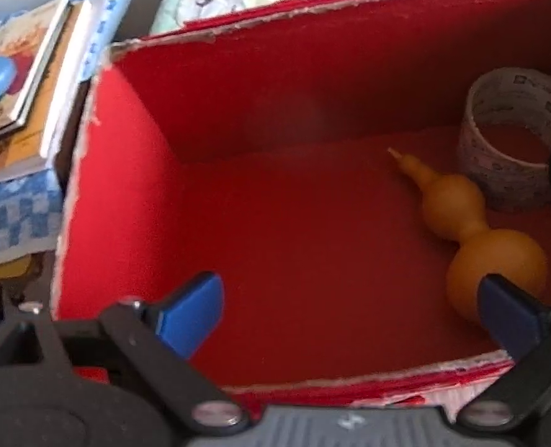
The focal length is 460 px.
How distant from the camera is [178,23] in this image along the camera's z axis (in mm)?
451

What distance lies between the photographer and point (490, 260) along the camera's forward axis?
8.78 inches

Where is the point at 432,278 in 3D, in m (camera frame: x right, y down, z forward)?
(0.098, 0.036, 0.279)

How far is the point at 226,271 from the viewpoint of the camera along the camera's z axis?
314 millimetres

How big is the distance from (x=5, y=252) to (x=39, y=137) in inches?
4.61

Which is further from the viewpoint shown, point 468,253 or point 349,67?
point 349,67

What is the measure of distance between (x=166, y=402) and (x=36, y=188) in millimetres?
405

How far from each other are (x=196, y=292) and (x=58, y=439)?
0.07 metres

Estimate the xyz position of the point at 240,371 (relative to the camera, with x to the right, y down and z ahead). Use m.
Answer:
(-0.024, 0.094, 0.283)

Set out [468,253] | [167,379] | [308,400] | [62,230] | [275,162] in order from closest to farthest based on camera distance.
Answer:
1. [167,379]
2. [308,400]
3. [62,230]
4. [468,253]
5. [275,162]

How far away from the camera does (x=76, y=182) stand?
211mm

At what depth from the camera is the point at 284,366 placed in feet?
0.92

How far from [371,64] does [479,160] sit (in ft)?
0.29

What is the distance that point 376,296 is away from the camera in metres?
0.28

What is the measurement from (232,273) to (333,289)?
69 millimetres

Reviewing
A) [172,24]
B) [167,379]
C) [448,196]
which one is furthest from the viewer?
[172,24]

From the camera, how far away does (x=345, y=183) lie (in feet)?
1.05

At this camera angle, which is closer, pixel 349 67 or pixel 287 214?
pixel 349 67

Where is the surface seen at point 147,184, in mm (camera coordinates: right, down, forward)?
(-84, -24, 292)

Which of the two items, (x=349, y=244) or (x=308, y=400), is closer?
(x=308, y=400)

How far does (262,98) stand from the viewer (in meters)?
0.29

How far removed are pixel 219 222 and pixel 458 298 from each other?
0.566ft

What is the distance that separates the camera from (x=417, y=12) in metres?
0.23
